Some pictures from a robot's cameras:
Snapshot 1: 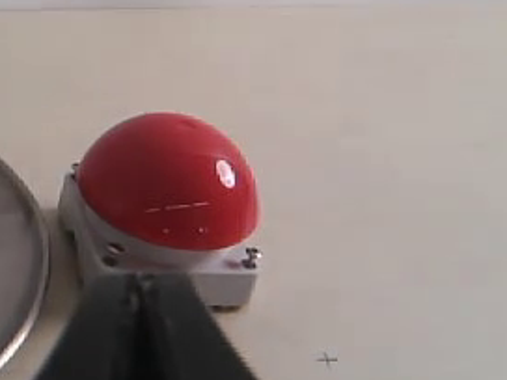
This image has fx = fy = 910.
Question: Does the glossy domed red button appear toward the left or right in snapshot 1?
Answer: left

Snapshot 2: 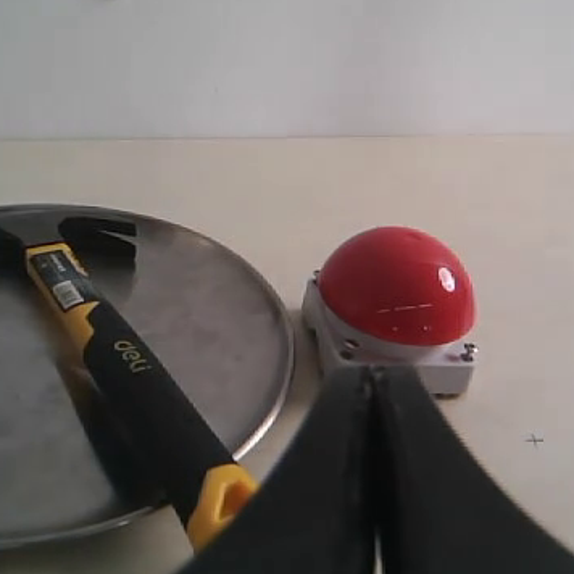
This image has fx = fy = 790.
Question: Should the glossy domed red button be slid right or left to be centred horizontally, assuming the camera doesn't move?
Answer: left

